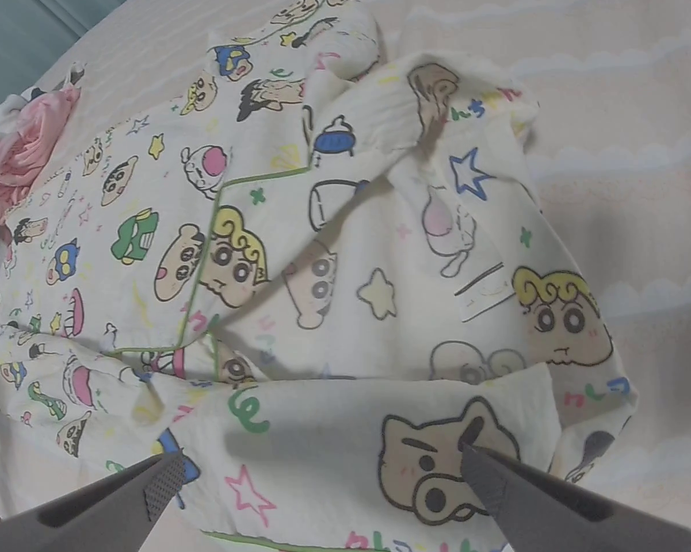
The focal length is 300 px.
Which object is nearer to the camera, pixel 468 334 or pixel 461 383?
pixel 461 383

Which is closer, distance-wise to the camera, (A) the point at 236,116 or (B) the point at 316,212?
(B) the point at 316,212

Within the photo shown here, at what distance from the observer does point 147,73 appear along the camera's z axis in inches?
11.96

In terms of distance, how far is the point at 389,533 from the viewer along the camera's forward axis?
7.7 centimetres

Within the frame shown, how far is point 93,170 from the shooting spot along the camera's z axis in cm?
24.7

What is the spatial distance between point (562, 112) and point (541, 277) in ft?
0.390

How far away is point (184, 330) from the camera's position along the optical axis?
139mm

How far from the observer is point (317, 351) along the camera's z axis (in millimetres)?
142

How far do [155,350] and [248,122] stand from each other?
16.0cm

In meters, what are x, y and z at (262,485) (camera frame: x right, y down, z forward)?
(-0.030, 0.078, 0.092)

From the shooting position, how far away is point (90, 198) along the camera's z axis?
0.762 feet

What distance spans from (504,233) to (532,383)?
6.7cm

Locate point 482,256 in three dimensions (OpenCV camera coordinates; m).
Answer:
(0.064, -0.010, 0.134)

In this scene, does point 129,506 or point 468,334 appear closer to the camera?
point 129,506

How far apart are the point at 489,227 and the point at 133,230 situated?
0.781 ft

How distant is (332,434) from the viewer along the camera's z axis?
0.311 ft

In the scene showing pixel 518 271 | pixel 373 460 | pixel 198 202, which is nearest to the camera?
pixel 373 460

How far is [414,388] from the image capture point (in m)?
0.098

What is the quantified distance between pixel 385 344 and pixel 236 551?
0.372 ft

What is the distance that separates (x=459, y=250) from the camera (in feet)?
0.441

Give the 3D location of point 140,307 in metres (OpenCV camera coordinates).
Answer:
(-0.137, 0.019, 0.171)

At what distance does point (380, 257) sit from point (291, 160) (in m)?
0.091

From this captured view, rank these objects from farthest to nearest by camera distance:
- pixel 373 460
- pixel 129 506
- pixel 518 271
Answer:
pixel 518 271 → pixel 373 460 → pixel 129 506
